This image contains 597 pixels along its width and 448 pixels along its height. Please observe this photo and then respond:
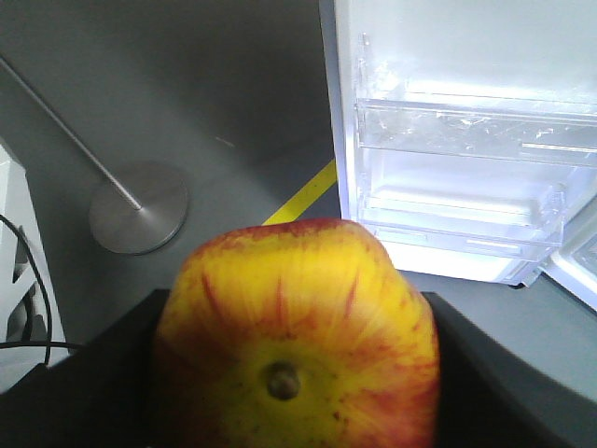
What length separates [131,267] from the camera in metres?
1.215

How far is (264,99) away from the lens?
142.9 cm

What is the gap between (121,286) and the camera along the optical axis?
1194 mm

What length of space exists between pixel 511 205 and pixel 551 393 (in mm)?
703

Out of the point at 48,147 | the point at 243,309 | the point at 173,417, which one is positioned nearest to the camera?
the point at 173,417

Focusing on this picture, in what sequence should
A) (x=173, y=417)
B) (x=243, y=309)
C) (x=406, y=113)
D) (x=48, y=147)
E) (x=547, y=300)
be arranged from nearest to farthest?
(x=173, y=417) → (x=243, y=309) → (x=406, y=113) → (x=547, y=300) → (x=48, y=147)

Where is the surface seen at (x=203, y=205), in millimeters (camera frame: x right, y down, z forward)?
(-275, -11, 1281)

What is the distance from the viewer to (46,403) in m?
0.069

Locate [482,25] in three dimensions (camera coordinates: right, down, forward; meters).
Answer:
(0.162, -0.167, 0.428)

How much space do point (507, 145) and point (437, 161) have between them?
18.9cm

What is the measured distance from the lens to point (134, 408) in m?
0.089

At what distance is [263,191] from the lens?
50.36 inches

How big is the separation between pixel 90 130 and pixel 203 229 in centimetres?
53.3

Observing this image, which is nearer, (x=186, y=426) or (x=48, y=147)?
(x=186, y=426)

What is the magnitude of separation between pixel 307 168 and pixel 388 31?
0.851 meters

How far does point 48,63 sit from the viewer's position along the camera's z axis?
1624mm

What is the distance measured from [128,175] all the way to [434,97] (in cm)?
102.4

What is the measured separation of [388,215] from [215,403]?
68.3cm

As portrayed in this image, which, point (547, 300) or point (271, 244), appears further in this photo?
point (547, 300)

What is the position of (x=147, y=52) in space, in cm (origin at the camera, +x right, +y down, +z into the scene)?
(-52.8, -53.3, 158.3)

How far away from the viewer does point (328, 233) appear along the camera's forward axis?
9.8 centimetres

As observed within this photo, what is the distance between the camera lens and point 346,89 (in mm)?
488

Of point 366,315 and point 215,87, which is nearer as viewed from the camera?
point 366,315
